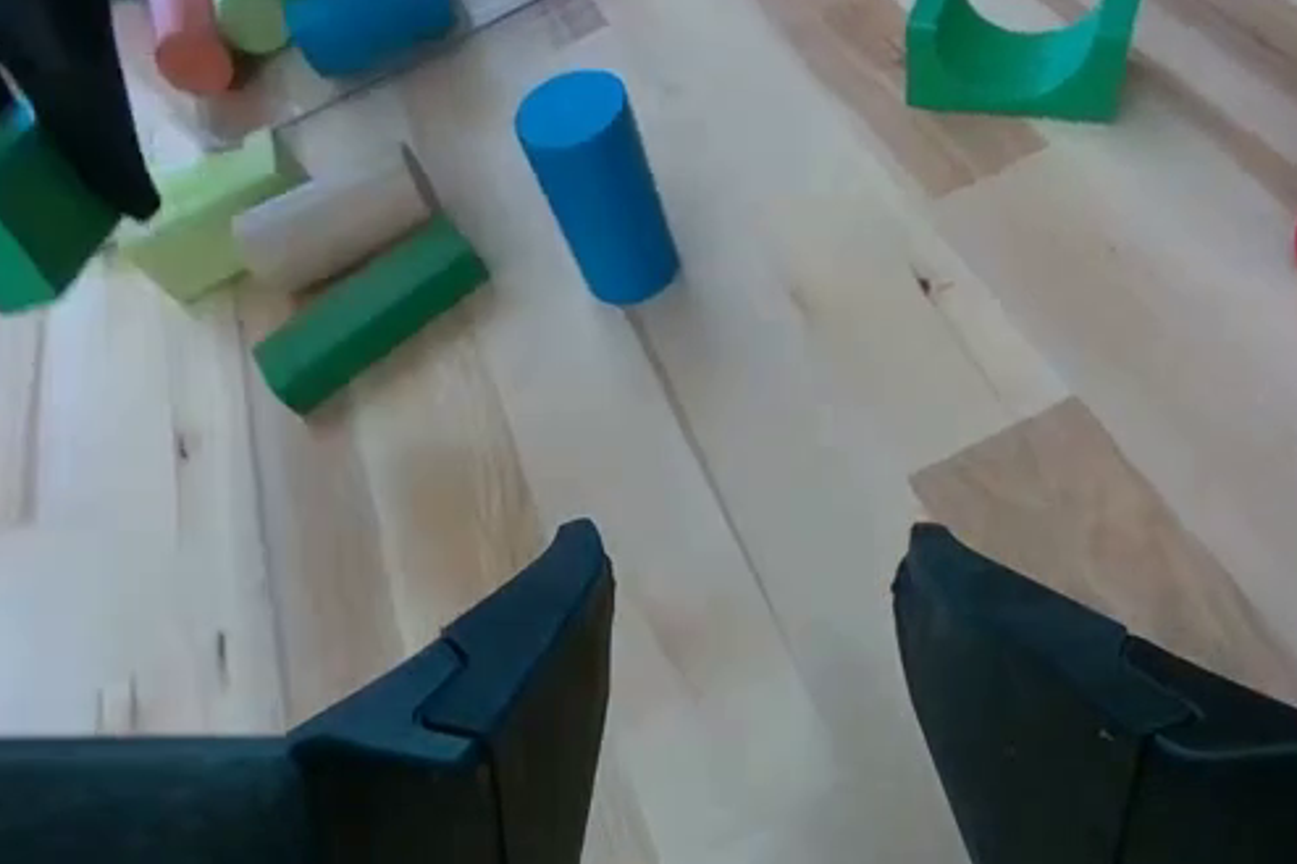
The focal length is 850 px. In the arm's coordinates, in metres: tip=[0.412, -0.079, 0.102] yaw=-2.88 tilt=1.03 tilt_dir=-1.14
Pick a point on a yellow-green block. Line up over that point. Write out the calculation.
Yellow-green block: at (206, 193)
Where the gripper would land: (840, 762)
Gap right in the picture ≈ -0.183 m
Gap up in the picture ≈ 0.184 m
Picture right, in the arm's axes = (cos(yaw), sin(yaw)) = (cos(-2.88), sin(-2.88)) = (-0.966, -0.259)
Picture up, in the arm's axes = (-sin(yaw), cos(yaw)) = (0.259, -0.966)
Move = gap right · picture right + gap up · picture up = -0.183 · (-0.966, -0.259) + 0.184 · (0.259, -0.966) = (0.224, -0.130) m
Goal = tip + move = (0.412, -0.079) + (0.224, -0.130) = (0.636, -0.209) m
Distance to move = √(0.224² + (-0.130)²) = 0.259 m
Lined up to begin with (within 0.02 m)? 0.259 ≥ 0.02, so no
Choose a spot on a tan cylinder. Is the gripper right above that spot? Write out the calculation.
Tan cylinder: at (324, 219)
Where the gripper would land: (840, 762)
Gap right in the picture ≈ -0.138 m
Gap up in the picture ≈ 0.166 m
Picture right, in the arm's axes = (cos(yaw), sin(yaw)) = (cos(-2.88), sin(-2.88)) = (-0.966, -0.259)
Picture up, in the arm's axes = (-sin(yaw), cos(yaw)) = (0.259, -0.966)
Move = gap right · picture right + gap up · picture up = -0.138 · (-0.966, -0.259) + 0.166 · (0.259, -0.966) = (0.176, -0.125) m
Goal = tip + move = (0.412, -0.079) + (0.176, -0.125) = (0.588, -0.204) m
Distance to move = √(0.176² + (-0.125)²) = 0.216 m
Lined up (within 0.02 m)? 0.216 ≥ 0.02, so no
